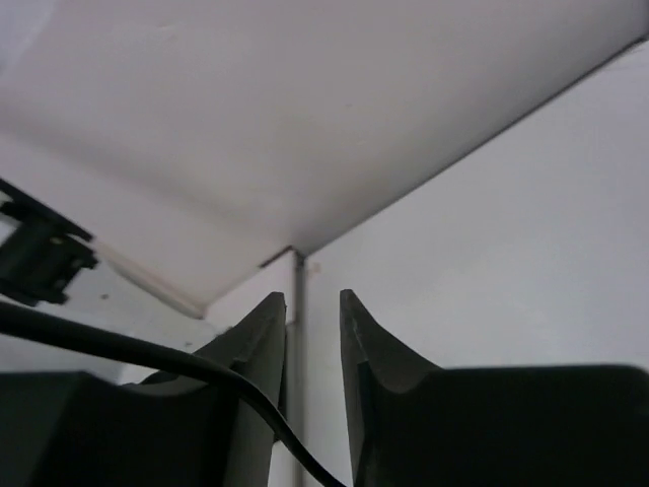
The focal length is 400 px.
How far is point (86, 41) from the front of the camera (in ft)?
1.912

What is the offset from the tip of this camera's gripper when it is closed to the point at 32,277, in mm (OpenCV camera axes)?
(-282, 11, 238)

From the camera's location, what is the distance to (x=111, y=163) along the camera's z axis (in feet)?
2.332

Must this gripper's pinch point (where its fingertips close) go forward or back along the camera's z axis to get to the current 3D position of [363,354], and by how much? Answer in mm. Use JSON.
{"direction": "back", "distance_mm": 64}

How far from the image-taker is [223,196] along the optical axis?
0.775 meters

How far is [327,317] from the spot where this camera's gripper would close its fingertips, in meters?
0.508

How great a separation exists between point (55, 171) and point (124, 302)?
40.4 centimetres

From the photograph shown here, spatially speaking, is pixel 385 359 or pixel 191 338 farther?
pixel 191 338

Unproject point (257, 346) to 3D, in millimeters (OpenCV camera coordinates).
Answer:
(-16, 23, 92)

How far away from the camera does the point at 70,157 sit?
697 millimetres

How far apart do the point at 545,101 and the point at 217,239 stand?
0.666 m

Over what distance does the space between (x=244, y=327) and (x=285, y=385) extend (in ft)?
1.782

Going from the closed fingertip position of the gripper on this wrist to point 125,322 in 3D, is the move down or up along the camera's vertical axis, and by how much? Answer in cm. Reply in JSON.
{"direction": "down", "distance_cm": 7.0}

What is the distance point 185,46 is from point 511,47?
516 millimetres

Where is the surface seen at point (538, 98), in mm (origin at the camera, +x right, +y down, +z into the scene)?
(376, -261, 702)

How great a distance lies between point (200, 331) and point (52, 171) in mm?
447

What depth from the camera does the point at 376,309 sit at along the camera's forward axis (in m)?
0.585

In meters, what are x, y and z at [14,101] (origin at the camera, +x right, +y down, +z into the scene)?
(-0.496, -0.230, 0.630)

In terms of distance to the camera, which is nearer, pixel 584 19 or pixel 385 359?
pixel 385 359

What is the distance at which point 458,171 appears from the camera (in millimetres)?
652

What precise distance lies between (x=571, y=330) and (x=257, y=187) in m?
0.566

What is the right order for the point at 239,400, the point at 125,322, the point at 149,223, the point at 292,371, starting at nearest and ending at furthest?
the point at 239,400 → the point at 125,322 → the point at 292,371 → the point at 149,223

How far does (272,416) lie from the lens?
11.0cm

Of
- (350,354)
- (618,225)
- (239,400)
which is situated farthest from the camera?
(618,225)

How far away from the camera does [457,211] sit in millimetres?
598

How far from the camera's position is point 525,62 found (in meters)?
0.661

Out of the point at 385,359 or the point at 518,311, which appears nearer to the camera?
the point at 385,359
